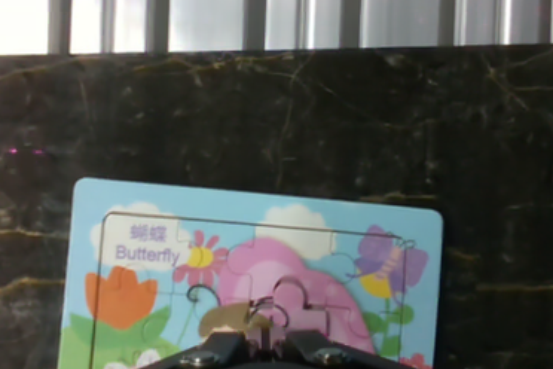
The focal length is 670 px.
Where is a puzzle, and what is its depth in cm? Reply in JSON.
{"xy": [199, 262], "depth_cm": 26.7}
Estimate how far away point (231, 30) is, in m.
0.274
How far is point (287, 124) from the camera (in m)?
0.272
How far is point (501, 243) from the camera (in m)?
0.271
